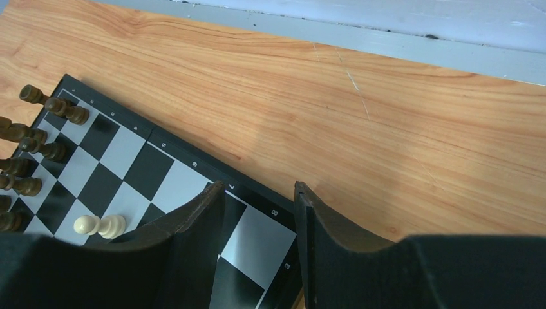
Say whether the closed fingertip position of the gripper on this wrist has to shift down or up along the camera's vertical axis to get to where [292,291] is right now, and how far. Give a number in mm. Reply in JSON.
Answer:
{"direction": "down", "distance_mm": 49}

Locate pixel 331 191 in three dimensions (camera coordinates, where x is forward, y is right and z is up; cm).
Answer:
(15.8, 3.5, -2.2)

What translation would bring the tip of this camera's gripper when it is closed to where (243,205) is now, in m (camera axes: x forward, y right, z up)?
(0.010, -0.010, -0.011)

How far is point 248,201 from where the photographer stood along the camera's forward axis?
0.518 ft

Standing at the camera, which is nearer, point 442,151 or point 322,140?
point 442,151

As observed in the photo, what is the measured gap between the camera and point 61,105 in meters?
0.216

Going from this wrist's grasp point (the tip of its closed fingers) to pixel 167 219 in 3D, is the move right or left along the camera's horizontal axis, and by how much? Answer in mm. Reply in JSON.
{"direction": "left", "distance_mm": 28}

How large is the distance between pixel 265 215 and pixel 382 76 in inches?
4.24

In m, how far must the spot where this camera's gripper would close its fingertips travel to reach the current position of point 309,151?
0.041

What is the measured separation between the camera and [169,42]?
0.804 ft

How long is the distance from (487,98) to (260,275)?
0.150 m

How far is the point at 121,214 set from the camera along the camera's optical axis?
0.619ft

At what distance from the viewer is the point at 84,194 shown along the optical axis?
207mm

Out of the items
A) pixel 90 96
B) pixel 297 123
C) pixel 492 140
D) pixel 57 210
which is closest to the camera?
pixel 492 140

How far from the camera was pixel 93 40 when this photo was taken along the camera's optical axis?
0.290m

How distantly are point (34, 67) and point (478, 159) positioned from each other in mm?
429

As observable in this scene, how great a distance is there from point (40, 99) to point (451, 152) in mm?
298

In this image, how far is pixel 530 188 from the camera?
0.126 meters

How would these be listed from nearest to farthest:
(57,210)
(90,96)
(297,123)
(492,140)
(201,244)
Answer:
(201,244) → (492,140) → (297,123) → (57,210) → (90,96)

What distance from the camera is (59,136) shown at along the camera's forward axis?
238 millimetres

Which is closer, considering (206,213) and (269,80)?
(206,213)

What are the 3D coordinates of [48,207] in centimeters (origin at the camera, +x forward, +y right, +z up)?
(21.7, -17.6, -4.4)

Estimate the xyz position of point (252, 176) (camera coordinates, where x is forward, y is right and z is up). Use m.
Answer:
(0.179, -0.012, -0.015)

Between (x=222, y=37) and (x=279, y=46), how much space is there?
2.12 inches

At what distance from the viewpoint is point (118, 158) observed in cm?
20.5

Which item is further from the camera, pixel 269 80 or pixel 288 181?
pixel 269 80

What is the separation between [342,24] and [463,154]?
11.3 cm
